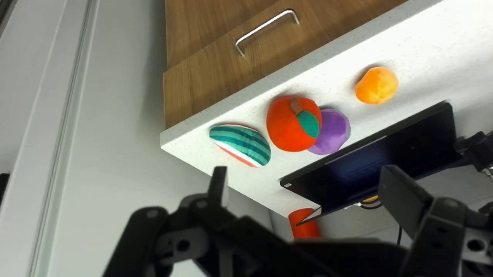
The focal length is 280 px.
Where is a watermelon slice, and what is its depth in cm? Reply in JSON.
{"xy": [242, 144], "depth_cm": 43.4}
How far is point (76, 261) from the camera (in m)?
0.35
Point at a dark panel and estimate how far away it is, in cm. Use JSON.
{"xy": [358, 157], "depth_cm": 57.8}
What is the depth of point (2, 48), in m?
0.64
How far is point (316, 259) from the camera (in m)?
0.08
